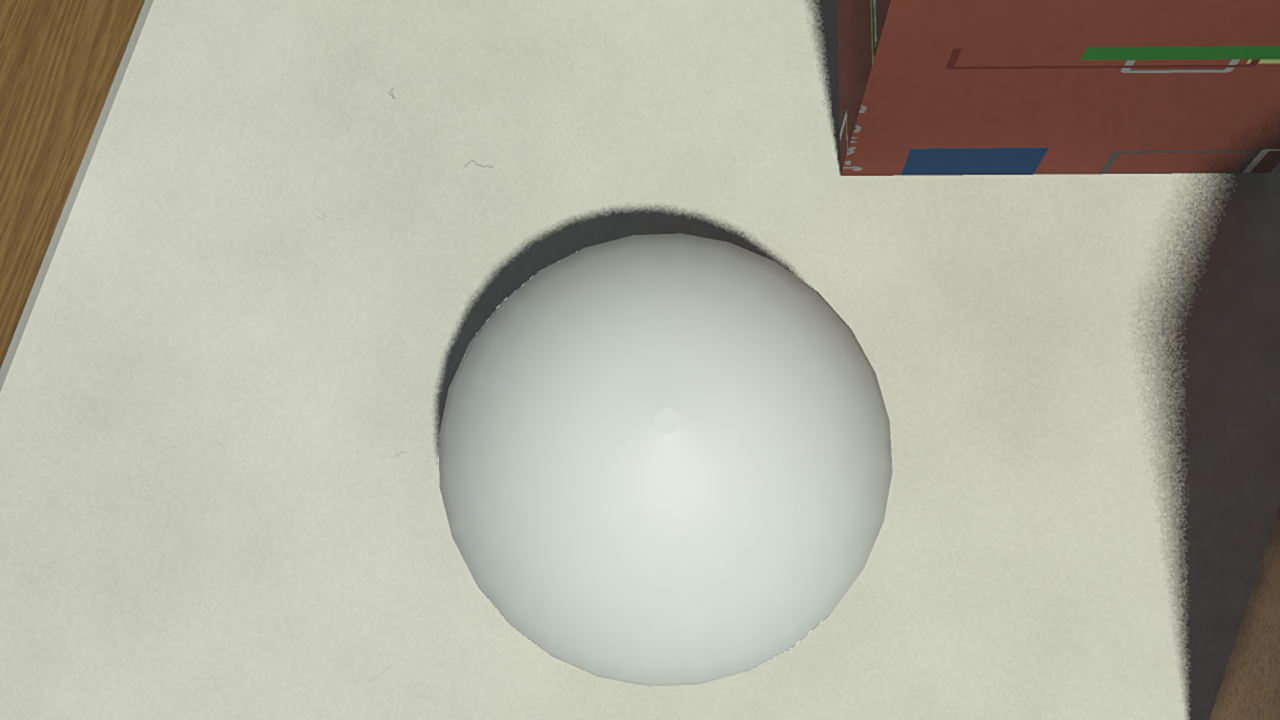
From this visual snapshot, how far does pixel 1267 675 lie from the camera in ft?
1.22

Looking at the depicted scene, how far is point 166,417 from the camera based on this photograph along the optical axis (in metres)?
0.41

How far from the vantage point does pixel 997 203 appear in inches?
16.48

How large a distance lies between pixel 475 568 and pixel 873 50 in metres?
0.09

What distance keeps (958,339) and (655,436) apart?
0.287 ft

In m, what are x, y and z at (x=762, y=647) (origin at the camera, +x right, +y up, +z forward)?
(0.017, -0.041, 0.362)

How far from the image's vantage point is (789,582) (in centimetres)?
35.3

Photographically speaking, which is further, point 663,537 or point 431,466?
point 431,466

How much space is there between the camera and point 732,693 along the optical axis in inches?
15.89

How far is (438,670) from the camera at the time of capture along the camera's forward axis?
1.327 ft

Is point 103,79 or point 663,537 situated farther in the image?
point 103,79

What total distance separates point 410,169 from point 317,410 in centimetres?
4.3

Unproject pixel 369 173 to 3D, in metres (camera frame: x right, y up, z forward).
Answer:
(-0.045, 0.031, 0.420)

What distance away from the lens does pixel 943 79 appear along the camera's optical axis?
1.203 ft

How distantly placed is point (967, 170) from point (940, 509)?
55 millimetres

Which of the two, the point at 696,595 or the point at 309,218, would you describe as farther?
the point at 309,218

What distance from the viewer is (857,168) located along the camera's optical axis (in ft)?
1.36
